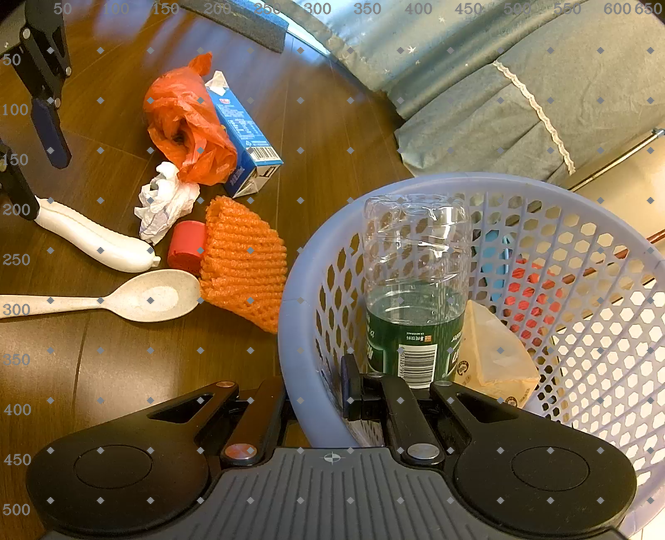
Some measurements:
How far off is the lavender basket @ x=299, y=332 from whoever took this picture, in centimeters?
9.8 centimeters

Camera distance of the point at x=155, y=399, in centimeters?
17.1 centimeters

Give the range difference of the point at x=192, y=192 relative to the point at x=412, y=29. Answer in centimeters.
-43.5 centimeters

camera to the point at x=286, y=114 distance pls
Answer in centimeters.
45.1 centimeters

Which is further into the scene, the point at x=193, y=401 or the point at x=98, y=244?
The point at x=98, y=244

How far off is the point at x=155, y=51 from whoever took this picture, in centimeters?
30.2 centimeters

